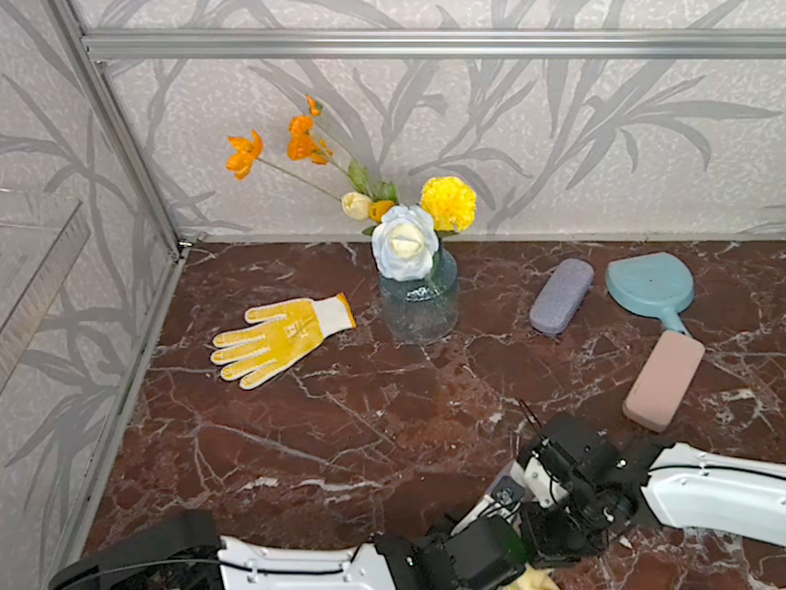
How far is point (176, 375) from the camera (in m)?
1.054
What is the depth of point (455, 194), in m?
0.860
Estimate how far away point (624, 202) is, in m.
1.224
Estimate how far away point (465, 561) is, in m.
0.648
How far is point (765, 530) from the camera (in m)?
0.544
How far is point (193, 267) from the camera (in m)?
1.209
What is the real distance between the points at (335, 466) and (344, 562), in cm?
39.7
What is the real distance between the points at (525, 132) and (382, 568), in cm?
74.3
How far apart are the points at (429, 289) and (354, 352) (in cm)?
17.6
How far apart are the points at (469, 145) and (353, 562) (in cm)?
73.9
